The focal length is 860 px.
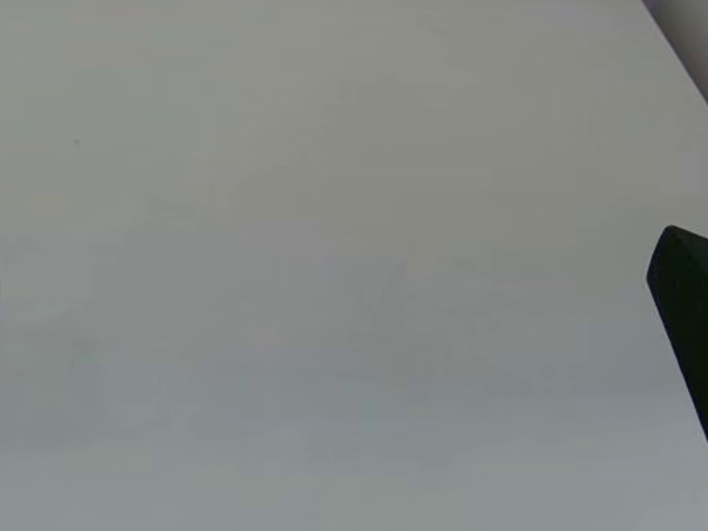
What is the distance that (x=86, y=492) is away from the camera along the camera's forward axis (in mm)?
327

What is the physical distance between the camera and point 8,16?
61.3 cm

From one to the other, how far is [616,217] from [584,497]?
0.190m

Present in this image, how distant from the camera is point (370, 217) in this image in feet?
1.552

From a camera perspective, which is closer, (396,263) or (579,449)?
(579,449)

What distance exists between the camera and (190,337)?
395 millimetres

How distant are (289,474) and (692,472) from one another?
0.545 ft

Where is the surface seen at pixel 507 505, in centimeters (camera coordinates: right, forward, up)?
(6.0, 34.5, -9.5)

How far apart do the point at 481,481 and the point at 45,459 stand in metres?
0.179

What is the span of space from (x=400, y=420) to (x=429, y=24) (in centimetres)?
37.1

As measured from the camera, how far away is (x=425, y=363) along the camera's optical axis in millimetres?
398

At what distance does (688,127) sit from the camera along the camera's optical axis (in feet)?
1.867

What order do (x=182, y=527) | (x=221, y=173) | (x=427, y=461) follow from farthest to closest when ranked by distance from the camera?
1. (x=221, y=173)
2. (x=427, y=461)
3. (x=182, y=527)

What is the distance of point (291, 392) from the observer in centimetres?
37.6

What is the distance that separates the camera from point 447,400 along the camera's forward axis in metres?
0.383

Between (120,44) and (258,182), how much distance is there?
0.612ft

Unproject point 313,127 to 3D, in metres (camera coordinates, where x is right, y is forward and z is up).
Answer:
(-0.027, 0.535, 0.085)

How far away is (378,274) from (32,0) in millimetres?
383

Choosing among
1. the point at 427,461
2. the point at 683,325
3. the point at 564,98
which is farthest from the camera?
the point at 564,98

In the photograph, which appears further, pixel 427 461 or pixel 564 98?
pixel 564 98

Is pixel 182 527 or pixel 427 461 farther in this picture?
pixel 427 461

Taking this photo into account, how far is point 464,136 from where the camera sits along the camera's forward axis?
0.541 meters

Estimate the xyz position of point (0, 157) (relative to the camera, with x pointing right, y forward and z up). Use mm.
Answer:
(-210, 485, 64)
